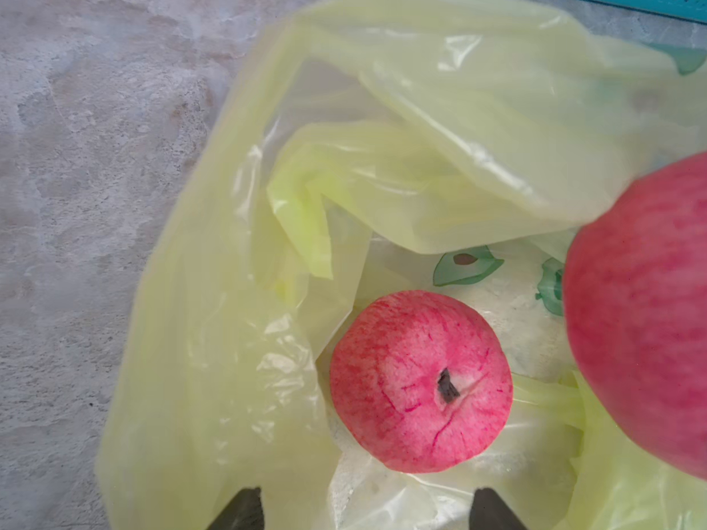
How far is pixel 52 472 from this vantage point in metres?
0.163

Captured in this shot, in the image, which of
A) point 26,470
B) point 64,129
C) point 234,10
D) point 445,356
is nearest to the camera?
point 445,356

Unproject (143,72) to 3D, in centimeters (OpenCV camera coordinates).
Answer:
(-11.9, -10.2, 22.9)

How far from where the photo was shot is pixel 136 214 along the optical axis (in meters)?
0.203

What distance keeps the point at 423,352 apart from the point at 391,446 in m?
0.035

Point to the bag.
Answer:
(203, 340)

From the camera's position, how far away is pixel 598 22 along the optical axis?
316 mm

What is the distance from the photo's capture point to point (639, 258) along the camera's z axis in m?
0.099

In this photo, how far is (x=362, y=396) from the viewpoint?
142 millimetres

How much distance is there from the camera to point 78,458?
16.6 centimetres

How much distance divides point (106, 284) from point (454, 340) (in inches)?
6.48

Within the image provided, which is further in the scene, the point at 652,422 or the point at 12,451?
the point at 12,451

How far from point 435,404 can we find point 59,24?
0.909 feet

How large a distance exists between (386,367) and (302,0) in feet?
0.795

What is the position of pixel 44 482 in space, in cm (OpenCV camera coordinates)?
(-12.7, 8.5, 16.1)

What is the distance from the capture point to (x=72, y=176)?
204 mm

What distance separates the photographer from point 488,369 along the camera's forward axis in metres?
0.140
